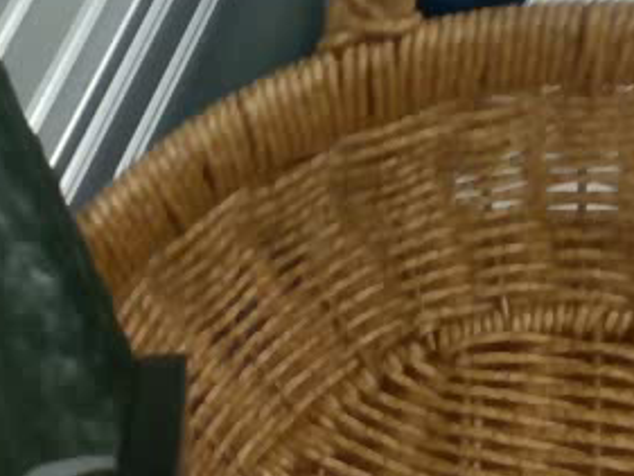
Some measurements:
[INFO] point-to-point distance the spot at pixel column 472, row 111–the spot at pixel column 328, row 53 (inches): 1.4
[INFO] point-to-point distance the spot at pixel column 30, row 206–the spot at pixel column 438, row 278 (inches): 6.2
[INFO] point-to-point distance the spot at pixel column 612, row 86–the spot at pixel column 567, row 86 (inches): 0.4
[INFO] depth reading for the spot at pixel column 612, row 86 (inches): 11.6
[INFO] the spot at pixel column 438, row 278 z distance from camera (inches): 13.0
